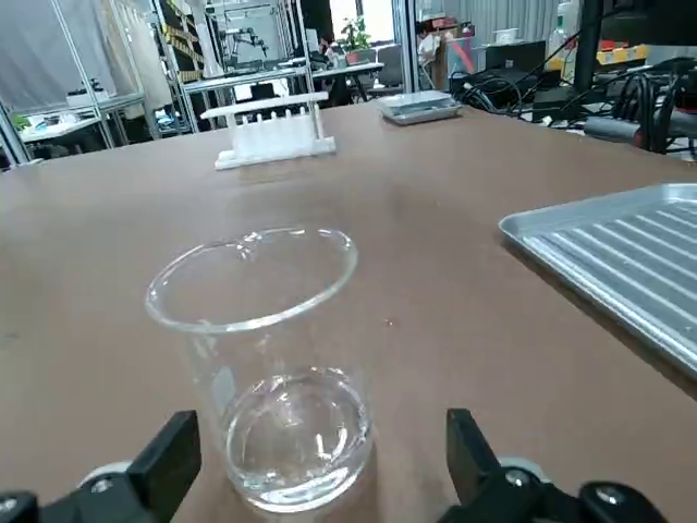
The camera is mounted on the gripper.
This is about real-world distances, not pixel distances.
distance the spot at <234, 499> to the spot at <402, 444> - 8 centimetres.
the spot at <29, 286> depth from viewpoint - 42 centimetres.
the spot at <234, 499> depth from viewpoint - 18 centimetres.
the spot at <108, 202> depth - 67 centimetres.
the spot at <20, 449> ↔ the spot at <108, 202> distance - 53 centimetres.
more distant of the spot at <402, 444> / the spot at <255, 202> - The spot at <255, 202>.
